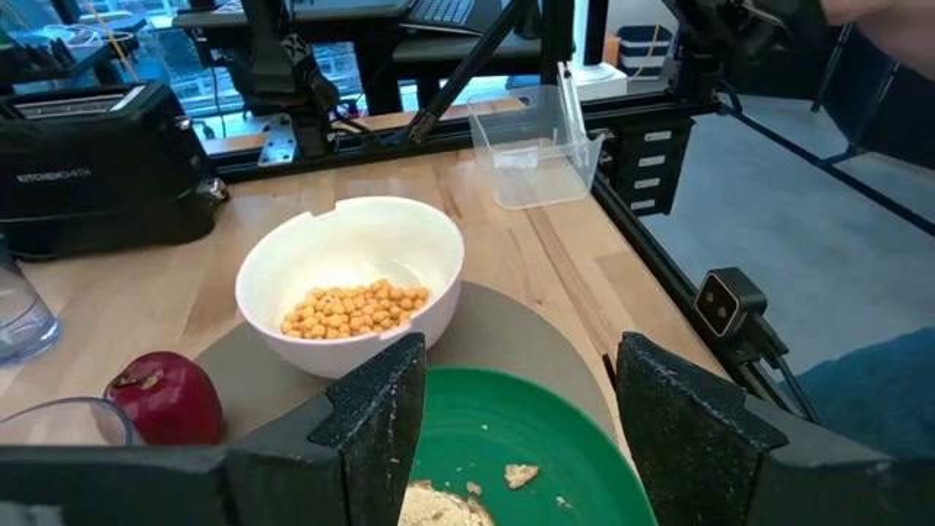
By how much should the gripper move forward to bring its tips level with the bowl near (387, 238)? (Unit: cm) approximately 34.3 cm
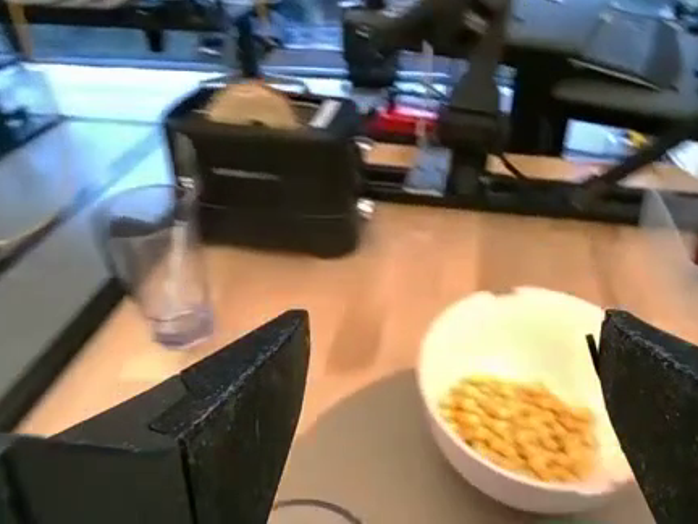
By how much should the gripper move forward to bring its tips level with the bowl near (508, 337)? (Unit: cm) approximately 31.1 cm
